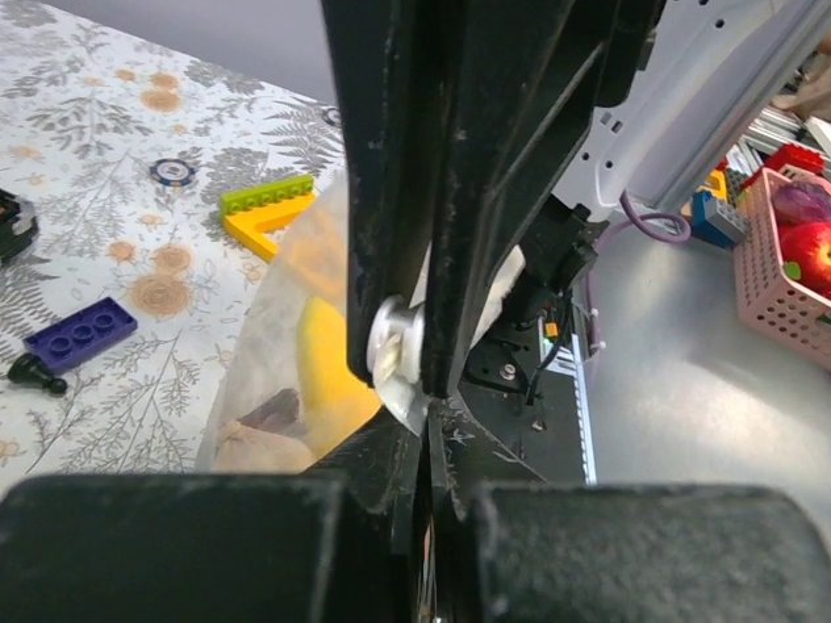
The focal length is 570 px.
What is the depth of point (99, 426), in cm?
36.7
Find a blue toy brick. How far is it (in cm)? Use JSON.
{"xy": [76, 339], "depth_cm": 39.0}
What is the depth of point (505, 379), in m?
0.49
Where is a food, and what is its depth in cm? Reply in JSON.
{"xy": [815, 245], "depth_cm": 64.0}
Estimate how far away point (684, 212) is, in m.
0.80
